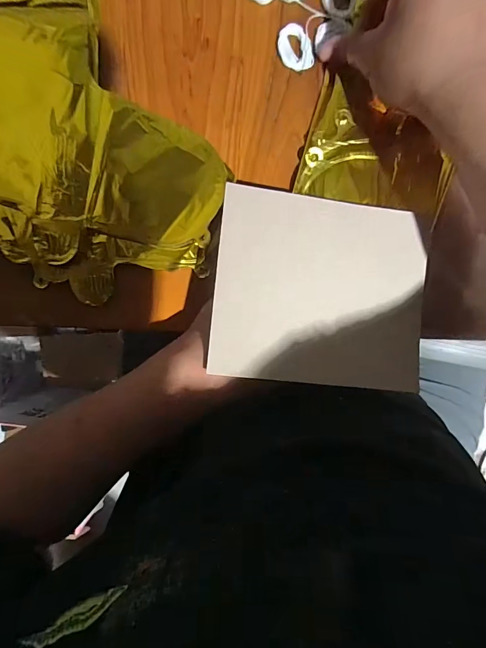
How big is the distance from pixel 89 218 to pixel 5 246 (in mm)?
81

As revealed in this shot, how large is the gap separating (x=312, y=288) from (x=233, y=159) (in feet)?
0.47

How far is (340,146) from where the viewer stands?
1.089 ft

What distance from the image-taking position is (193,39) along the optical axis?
332 mm

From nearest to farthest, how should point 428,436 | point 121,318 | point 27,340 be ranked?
point 428,436
point 121,318
point 27,340

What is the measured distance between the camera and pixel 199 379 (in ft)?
0.95

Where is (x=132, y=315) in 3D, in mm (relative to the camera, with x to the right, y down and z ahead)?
(-107, -8, 348)

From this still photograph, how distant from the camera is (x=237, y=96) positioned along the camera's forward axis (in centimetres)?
33.7

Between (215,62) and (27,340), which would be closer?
(215,62)

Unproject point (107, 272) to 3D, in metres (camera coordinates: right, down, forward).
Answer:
(-0.128, -0.048, 0.339)

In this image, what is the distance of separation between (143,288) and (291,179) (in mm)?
176

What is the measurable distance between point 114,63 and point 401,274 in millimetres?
328

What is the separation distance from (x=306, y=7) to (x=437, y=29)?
0.477 ft

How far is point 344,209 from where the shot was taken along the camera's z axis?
331mm

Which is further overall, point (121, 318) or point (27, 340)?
point (27, 340)

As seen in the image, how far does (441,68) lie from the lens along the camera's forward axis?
24.6 centimetres

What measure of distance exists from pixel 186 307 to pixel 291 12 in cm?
29.0

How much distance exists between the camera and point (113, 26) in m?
0.33

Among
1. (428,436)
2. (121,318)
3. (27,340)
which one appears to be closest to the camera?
(428,436)

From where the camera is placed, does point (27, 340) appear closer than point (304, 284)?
No

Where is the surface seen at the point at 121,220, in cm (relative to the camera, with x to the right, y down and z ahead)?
(-11.3, -9.6, 33.1)

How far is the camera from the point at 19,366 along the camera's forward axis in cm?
101.9

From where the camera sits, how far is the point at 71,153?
0.32 metres
